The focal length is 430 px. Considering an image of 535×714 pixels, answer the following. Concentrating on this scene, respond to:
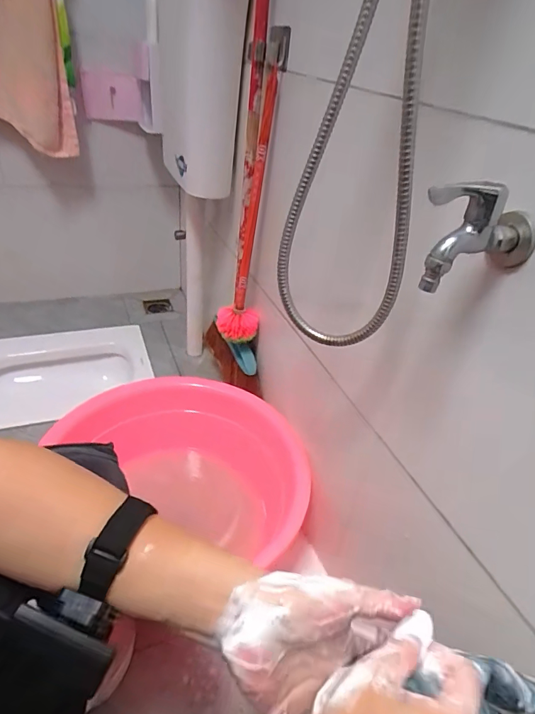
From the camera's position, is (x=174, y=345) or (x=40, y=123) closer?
(x=40, y=123)

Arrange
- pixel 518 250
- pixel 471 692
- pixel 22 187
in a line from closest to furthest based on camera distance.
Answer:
pixel 471 692, pixel 518 250, pixel 22 187

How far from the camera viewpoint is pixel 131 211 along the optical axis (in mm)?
1595

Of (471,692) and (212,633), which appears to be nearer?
(471,692)

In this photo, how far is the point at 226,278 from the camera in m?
1.161

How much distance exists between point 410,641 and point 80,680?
0.352m

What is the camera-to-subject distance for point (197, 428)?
0.984 meters

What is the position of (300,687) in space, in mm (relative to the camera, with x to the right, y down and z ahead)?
(24, 238, 313)

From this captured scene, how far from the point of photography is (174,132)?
1.142m

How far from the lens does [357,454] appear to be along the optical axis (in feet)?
2.183

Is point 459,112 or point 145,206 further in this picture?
point 145,206

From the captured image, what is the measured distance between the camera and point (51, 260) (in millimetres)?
1407

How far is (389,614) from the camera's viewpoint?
0.314m

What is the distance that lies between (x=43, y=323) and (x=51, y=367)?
197mm

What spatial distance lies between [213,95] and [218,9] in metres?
0.163

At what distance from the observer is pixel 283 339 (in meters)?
0.963

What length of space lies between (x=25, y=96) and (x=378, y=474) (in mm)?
1207

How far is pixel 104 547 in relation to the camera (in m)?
0.303

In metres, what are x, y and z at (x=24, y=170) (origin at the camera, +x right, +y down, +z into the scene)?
(-0.733, -0.562, 1.311)

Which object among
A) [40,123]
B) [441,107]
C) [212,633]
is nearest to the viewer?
[212,633]

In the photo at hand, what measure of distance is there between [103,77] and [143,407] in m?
0.943

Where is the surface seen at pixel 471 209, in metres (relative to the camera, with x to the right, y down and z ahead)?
(0.162, -0.117, 0.345)
